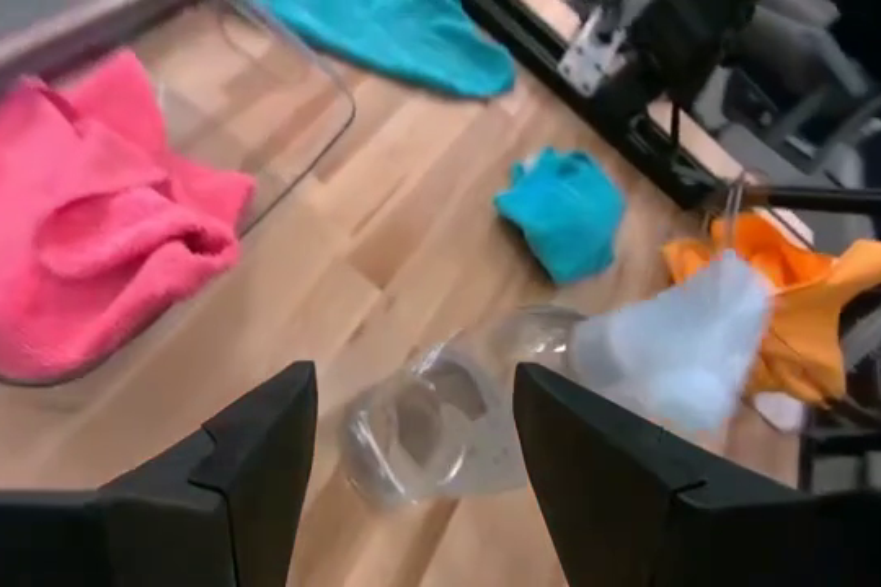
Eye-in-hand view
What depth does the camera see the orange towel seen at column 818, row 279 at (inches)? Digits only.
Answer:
17.9
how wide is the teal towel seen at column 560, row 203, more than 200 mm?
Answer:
no
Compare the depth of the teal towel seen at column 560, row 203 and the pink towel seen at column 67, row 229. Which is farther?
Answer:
teal towel
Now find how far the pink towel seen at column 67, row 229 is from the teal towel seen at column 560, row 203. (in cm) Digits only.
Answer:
38.9
